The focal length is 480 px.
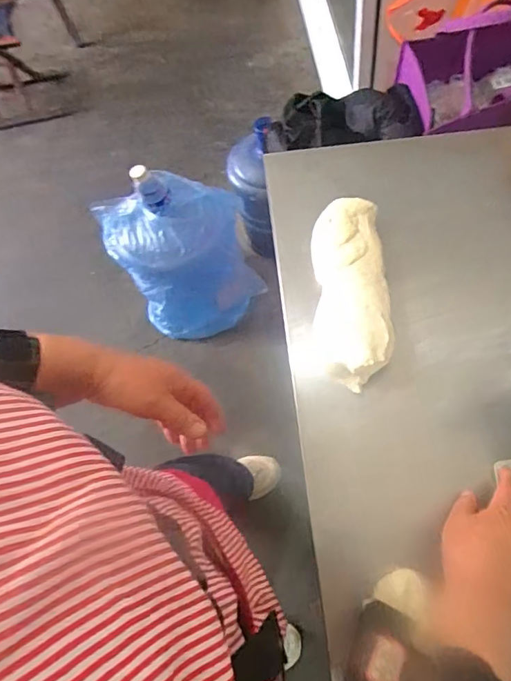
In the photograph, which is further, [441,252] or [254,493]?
[254,493]

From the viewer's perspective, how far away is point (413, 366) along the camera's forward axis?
513 mm

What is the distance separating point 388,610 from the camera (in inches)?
12.98

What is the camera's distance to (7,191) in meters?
1.74

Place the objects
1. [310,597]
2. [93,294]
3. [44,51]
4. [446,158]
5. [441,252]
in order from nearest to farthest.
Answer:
[441,252], [446,158], [310,597], [93,294], [44,51]

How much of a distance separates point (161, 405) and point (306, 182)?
1.125 feet

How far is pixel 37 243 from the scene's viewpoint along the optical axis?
165.5 centimetres

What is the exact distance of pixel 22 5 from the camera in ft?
5.92

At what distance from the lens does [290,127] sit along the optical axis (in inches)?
31.66

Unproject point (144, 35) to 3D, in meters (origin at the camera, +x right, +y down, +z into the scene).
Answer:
(-0.457, -1.328, 2.068)

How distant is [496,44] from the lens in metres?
0.75

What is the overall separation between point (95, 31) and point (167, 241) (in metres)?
1.56

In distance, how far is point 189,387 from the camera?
490mm

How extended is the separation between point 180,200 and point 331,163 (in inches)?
22.38

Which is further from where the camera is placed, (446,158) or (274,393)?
(274,393)

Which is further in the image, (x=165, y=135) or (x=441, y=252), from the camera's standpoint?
(x=165, y=135)

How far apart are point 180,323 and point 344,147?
83.7cm

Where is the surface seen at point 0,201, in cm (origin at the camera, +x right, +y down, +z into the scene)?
(-80.6, -47.4, 173.1)

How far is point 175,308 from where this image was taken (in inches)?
51.94

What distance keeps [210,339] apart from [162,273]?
1.001ft

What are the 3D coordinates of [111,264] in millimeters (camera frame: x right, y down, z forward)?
(-426, -253, 1599)

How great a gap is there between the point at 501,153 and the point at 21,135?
1716 mm

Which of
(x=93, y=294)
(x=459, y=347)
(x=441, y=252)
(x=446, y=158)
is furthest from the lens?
(x=93, y=294)
